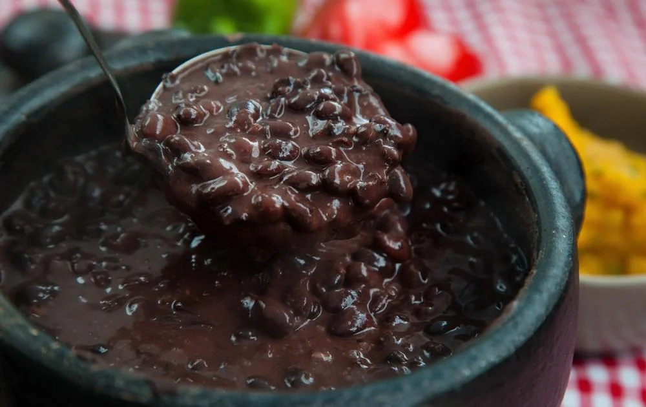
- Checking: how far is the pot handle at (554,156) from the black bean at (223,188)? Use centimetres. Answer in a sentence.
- Going straight from the pot handle at (554,156) to the black bean at (223,188) covers 12.1 cm.
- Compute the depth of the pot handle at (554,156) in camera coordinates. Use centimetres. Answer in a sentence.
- The pot handle at (554,156) lies at roughly 37.1 cm from the camera.
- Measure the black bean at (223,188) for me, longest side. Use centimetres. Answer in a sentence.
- The length of the black bean at (223,188) is about 1.4 cm.
